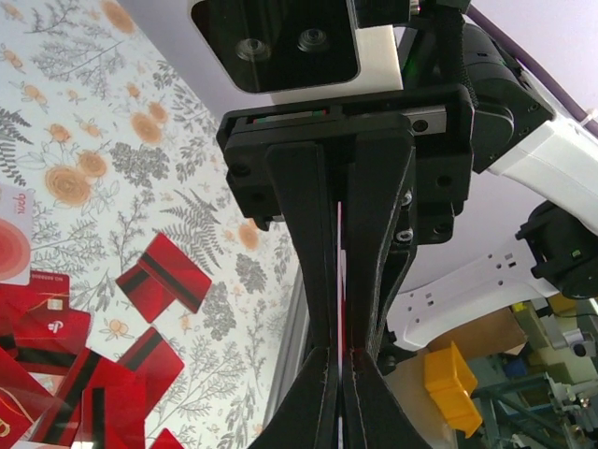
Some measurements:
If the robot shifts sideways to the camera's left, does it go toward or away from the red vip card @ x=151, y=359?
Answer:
Toward
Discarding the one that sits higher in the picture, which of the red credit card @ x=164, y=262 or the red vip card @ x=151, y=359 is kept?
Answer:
The red vip card
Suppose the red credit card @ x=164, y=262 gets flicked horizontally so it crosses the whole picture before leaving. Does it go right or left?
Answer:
Right
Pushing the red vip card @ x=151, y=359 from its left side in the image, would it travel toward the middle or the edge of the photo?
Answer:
The middle
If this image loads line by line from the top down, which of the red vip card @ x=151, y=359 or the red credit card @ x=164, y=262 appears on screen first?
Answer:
The red credit card
